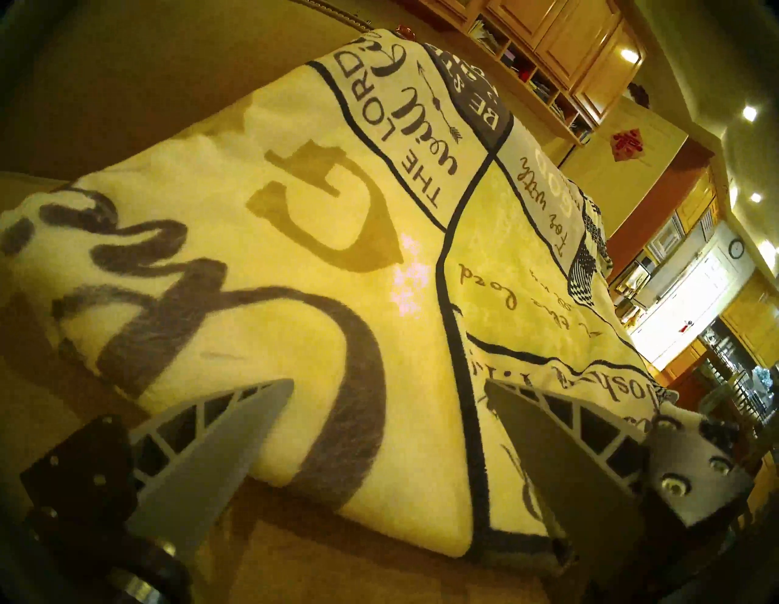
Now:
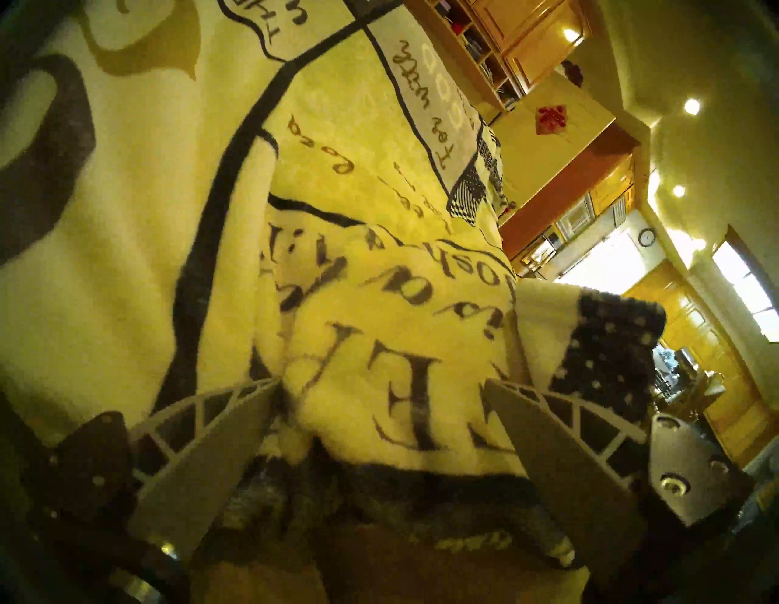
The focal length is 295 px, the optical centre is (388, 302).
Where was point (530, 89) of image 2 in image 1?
[601, 119]
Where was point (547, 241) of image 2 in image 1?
[640, 266]
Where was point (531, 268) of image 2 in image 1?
[627, 296]
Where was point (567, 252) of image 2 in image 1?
[662, 275]
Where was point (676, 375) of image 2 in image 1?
[771, 395]
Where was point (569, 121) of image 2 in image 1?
[644, 144]
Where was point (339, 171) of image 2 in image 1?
[510, 306]
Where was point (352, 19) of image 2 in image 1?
[486, 153]
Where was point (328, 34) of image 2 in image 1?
[472, 175]
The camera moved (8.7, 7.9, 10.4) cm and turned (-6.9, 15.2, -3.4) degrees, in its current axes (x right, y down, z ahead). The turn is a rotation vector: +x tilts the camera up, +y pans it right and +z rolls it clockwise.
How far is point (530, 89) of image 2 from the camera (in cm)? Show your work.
Same point in image 1: (601, 119)
Lens distortion: too large to triangulate
Depth ≈ 203.4 cm
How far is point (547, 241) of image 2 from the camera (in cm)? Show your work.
Same point in image 1: (640, 266)
Lens distortion: too large to triangulate
Depth ≈ 346.5 cm
